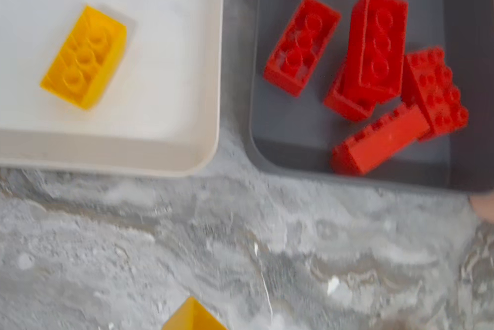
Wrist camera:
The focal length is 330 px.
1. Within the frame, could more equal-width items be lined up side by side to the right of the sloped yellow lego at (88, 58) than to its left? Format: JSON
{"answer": "yes"}
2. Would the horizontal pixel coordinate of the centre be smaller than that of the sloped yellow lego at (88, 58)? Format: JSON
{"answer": "no"}
